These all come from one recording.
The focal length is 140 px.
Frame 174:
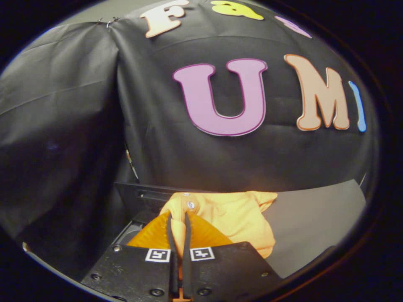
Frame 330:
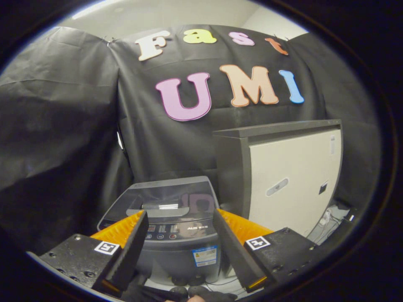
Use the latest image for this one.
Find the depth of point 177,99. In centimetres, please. about 30.2 centimetres
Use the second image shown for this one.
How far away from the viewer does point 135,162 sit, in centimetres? about 31.1 centimetres
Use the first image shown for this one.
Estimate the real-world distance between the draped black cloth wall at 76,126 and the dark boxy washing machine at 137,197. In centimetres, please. about 31.6 centimetres
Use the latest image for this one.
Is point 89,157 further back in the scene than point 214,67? nope
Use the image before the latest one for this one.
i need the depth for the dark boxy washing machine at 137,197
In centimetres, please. about 32.9 centimetres
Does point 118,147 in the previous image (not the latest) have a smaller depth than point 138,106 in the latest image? nope
